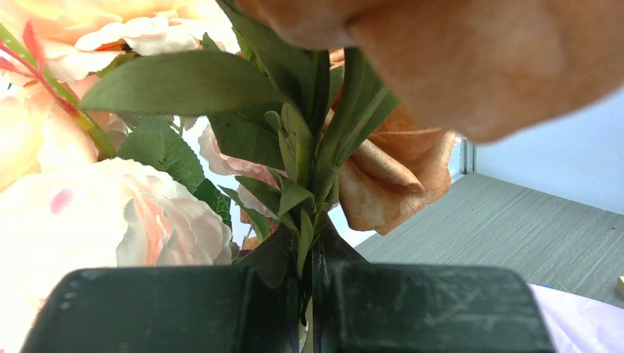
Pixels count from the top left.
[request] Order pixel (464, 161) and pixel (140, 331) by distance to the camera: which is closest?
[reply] Pixel (140, 331)
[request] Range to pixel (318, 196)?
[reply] 0.099 metres
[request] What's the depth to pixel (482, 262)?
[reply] 0.560 metres
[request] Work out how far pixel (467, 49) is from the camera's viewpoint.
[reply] 0.043 metres
